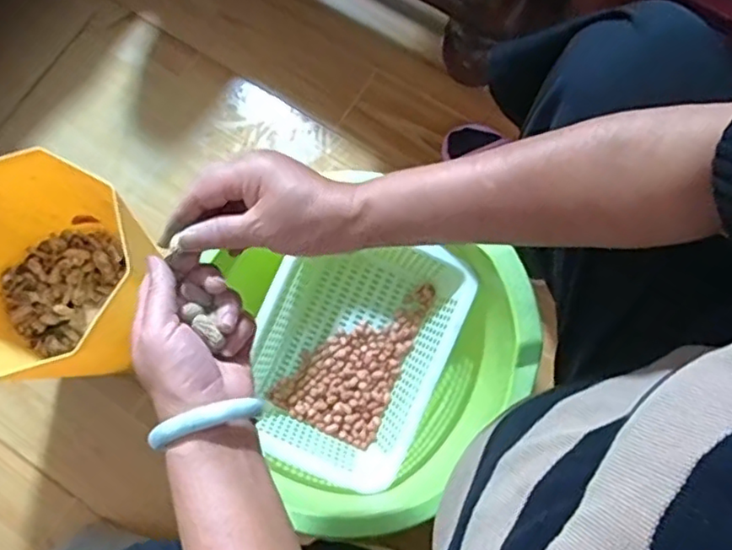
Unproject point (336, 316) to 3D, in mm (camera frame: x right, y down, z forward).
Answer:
(-37, 54, 805)

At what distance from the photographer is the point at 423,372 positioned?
74.1 centimetres

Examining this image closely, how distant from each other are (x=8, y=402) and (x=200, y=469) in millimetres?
577

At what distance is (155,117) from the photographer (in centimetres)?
91.2

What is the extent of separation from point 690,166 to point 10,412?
32.70 inches

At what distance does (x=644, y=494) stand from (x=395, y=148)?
70.3 centimetres

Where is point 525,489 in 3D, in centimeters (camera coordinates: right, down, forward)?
(9.2, 12.4, 36.1)

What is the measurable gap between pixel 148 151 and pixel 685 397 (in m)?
0.808

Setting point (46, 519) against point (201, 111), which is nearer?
point (46, 519)

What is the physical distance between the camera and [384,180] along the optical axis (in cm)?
39.6

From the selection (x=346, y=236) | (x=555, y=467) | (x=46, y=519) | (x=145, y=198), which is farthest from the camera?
(x=145, y=198)

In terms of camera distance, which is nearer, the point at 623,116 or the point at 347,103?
the point at 623,116

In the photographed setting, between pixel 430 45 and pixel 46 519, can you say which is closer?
pixel 46 519

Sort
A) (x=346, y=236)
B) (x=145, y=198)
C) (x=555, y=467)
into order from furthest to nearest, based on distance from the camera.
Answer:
(x=145, y=198), (x=346, y=236), (x=555, y=467)

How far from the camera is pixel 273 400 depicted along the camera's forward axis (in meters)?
0.786

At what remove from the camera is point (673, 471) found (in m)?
0.246

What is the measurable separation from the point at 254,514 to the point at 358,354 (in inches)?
16.88

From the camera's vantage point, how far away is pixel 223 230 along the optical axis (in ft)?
1.371

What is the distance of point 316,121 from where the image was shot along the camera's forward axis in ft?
2.998

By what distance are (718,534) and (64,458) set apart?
78.6cm

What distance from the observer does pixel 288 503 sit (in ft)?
2.173

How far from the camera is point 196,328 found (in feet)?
1.385

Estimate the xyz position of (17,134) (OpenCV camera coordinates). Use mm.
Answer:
(-524, -211, 941)
